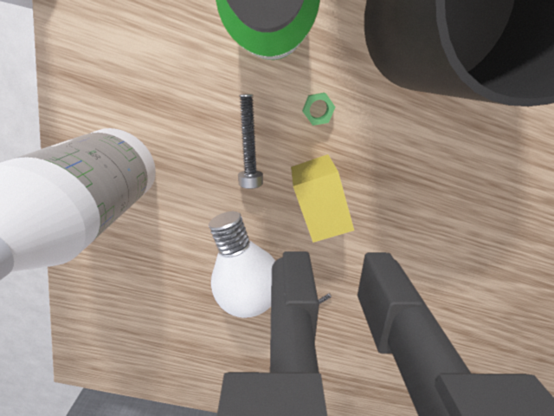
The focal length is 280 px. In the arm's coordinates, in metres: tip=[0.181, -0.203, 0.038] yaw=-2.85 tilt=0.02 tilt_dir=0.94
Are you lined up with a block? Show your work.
Block: at (321, 198)
Where the gripper would land: (314, 201)
Offset right in the picture ≈ 0.004 m
Offset up in the picture ≈ 0.003 m
Picture right, in the arm's axes = (cos(yaw), sin(yaw)) = (cos(-2.85), sin(-2.85)) = (-0.958, -0.287)
Picture up, in the arm's axes = (-sin(yaw), cos(yaw)) = (0.287, -0.958)
Move = offset right × picture right + offset up × picture up = 0.004 × (-0.958, -0.287) + 0.003 × (0.287, -0.958) = (-0.003, -0.004) m
New position = tip + move = (0.181, -0.203) + (-0.003, -0.004) = (0.178, -0.207) m
Distance to move = √((-0.003)² + (-0.004)²) = 0.005 m
Lined up (within 0.02 m)? 0.005 < 0.02, so yes
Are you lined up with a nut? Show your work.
Nut: at (327, 113)
Where the gripper would land: (314, 201)
Offset right in the picture ≈ 0.008 m
Offset up in the picture ≈ 0.052 m
Picture right, in the arm's axes = (cos(yaw), sin(yaw)) = (cos(-2.85), sin(-2.85)) = (-0.958, -0.287)
Picture up, in the arm's axes = (-sin(yaw), cos(yaw)) = (0.287, -0.958)
Move = offset right × picture right + offset up × picture up = 0.008 × (-0.958, -0.287) + 0.052 × (0.287, -0.958) = (0.007, -0.052) m
New position = tip + move = (0.181, -0.203) + (0.007, -0.052) = (0.188, -0.255) m
Distance to move = √(0.007² + (-0.052)²) = 0.052 m
Lined up (within 0.02 m)? 0.052 ≥ 0.02, so no
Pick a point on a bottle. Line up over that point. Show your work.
Bottle: at (268, 22)
Where the gripper would land: (314, 201)
Offset right in the picture ≈ -0.029 m
Offset up in the picture ≈ 0.093 m
Picture right, in the arm's axes = (cos(yaw), sin(yaw)) = (cos(-2.85), sin(-2.85)) = (-0.958, -0.287)
Picture up, in the arm's axes = (-sin(yaw), cos(yaw)) = (0.287, -0.958)
Move = offset right × picture right + offset up × picture up = -0.029 × (-0.958, -0.287) + 0.093 × (0.287, -0.958) = (0.054, -0.081) m
New position = tip + move = (0.181, -0.203) + (0.054, -0.081) = (0.235, -0.284) m
Distance to move = √(0.054² + (-0.081)²) = 0.097 m
Lined up before the move (within 0.02 m)? 0.097 ≥ 0.02, so no
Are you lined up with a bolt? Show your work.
Bolt: at (248, 144)
Where the gripper would land: (314, 201)
Offset right in the picture ≈ -0.046 m
Offset up in the picture ≈ 0.031 m
Picture right, in the arm's axes = (cos(yaw), sin(yaw)) = (cos(-2.85), sin(-2.85)) = (-0.958, -0.287)
Picture up, in the arm's axes = (-sin(yaw), cos(yaw)) = (0.287, -0.958)
Move = offset right × picture right + offset up × picture up = -0.046 × (-0.958, -0.287) + 0.031 × (0.287, -0.958) = (0.053, -0.016) m
New position = tip + move = (0.181, -0.203) + (0.053, -0.016) = (0.234, -0.219) m
Distance to move = √(0.053² + (-0.016)²) = 0.055 m
Lined up (within 0.02 m)? 0.055 ≥ 0.02, so no
